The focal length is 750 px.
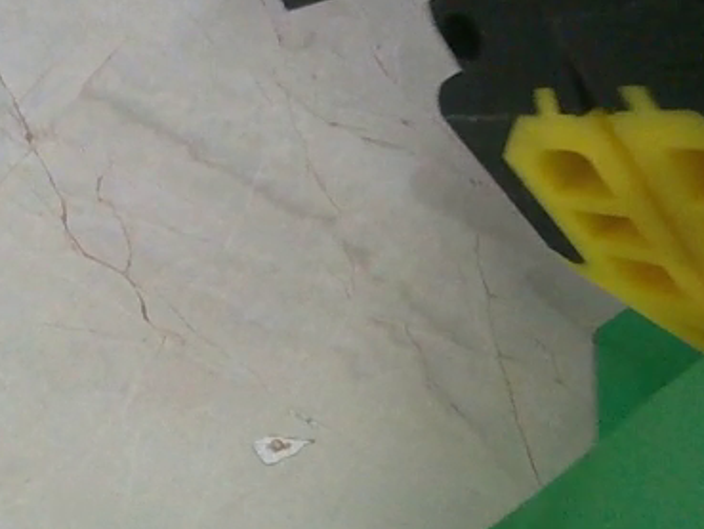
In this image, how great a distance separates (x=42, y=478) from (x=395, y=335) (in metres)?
0.08

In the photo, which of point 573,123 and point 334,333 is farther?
point 334,333

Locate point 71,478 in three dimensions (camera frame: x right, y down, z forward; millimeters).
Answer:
(-52, 39, 133)

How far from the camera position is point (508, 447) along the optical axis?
0.15m

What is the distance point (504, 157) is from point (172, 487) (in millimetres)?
84

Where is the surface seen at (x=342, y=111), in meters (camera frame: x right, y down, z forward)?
(-0.003, -0.038, 0.189)

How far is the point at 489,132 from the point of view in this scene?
0.342 feet

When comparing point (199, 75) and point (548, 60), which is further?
point (199, 75)

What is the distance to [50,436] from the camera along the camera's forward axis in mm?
136

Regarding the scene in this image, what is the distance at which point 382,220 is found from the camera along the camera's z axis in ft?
0.58

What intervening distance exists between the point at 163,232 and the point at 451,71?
9.0 centimetres

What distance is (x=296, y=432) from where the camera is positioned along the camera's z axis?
0.15m

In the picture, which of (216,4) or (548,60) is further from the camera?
(216,4)

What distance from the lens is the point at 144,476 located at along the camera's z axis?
136 mm

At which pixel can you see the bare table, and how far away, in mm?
(2, 134), 164 mm

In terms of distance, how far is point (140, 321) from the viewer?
15.1 centimetres

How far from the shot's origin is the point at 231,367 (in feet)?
0.49
